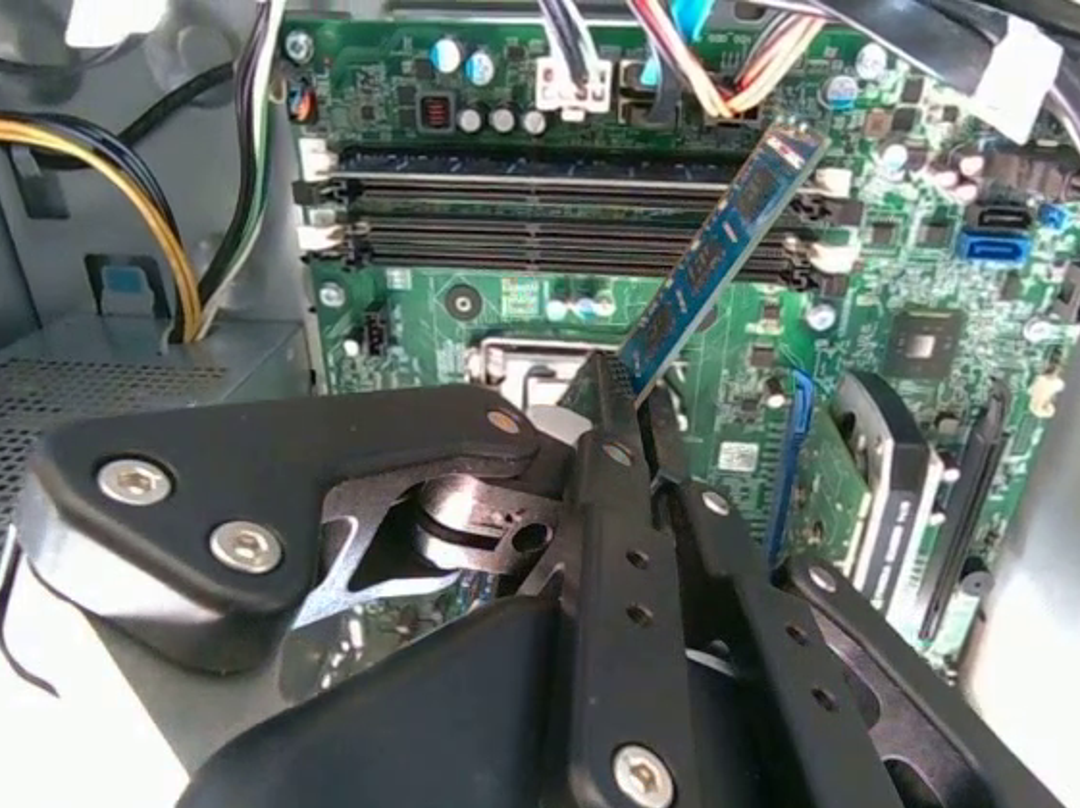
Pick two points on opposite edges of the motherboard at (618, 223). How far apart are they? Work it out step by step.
Actual size ≈ 25.9 cm
Edges: (285, 71), (1048, 419)
Size in the image = √((1048 − 285)² + (419 − 71)²) = 839 px
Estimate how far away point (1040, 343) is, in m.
0.238
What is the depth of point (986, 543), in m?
0.276
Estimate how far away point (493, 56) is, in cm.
20.6
